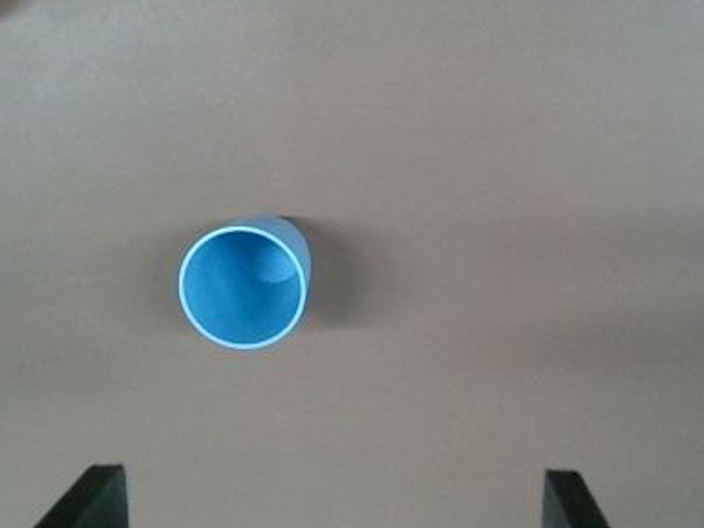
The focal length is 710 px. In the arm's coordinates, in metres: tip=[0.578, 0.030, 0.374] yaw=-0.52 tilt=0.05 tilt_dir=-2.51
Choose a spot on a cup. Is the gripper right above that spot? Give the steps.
Cup: pixel (247, 271)
Where the gripper would land: (379, 227)
Offset right in the image ≈ -0.097 m
Offset up in the image ≈ -0.028 m
Image right, in the arm's axes = (cos(yaw), sin(yaw)) = (cos(-0.52), sin(-0.52)) = (0.868, -0.497)
Image up, in the arm's axes = (-sin(yaw), cos(yaw)) = (0.497, 0.868)
Move = offset right * image right + offset up * image up = -0.097 * (0.868, -0.497) + (-0.028) * (0.497, 0.868) = (-0.098, 0.024) m
Target = tip + move = (0.578, 0.030) + (-0.098, 0.024) = (0.480, 0.054) m
Length of the move = sqrt((-0.098)^2 + 0.024^2) = 0.101 m
Lined up (within 0.02 m)? 0.101 >= 0.02, so no
